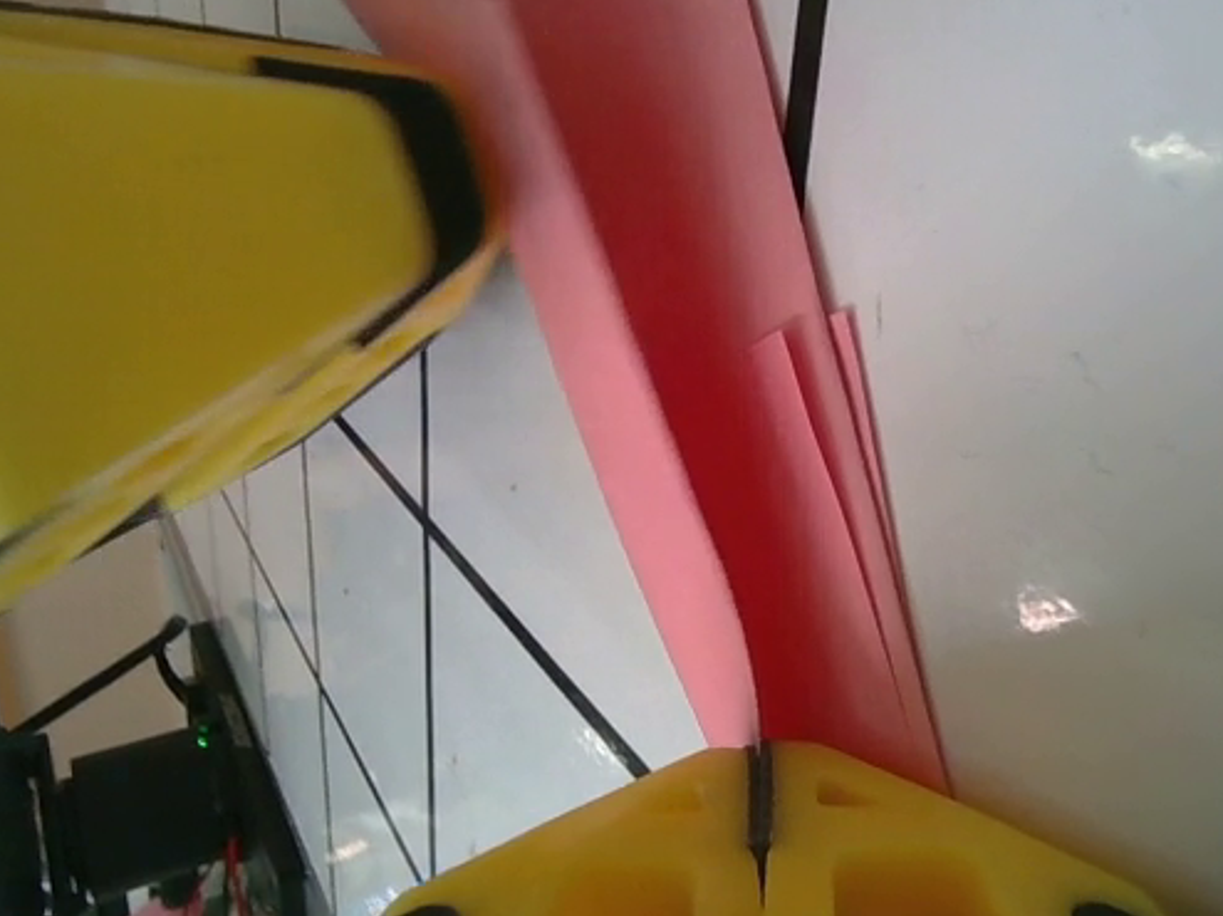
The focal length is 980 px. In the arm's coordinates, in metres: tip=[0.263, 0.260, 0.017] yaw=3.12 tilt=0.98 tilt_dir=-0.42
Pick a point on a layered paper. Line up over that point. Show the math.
Layered paper: pixel (672, 283)
Where the gripper would land: (827, 777)
Offset right in the picture ~ -0.010 m
Offset up in the picture ~ 0.050 m
Picture right, in the arm's axes = (cos(yaw), sin(yaw)) = (cos(3.12), sin(3.12)) = (-1.000, 0.022)
Picture up, in the arm's axes = (-sin(yaw), cos(yaw)) = (-0.022, -1.000)
Move = offset right * picture right + offset up * picture up = -0.010 * (-1.000, 0.022) + 0.050 * (-0.022, -1.000) = (0.009, -0.050) m
Target = tip + move = (0.263, 0.260) + (0.009, -0.050) = (0.272, 0.210) m
Distance to move = sqrt(0.009**2 + (-0.050)**2) = 0.051 m
Lined up before the move (within 0.02 m)? 0.051 >= 0.02, so no
